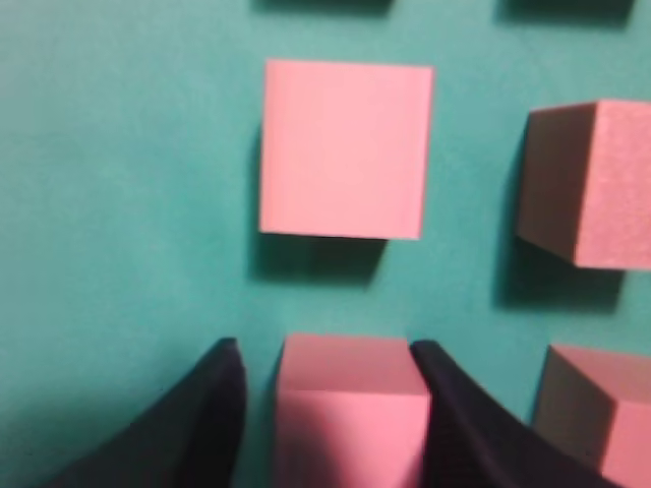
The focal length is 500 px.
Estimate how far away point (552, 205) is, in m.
0.102
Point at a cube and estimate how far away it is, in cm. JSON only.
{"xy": [347, 129], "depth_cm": 8.7}
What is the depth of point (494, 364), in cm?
10.1
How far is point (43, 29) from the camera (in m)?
0.113
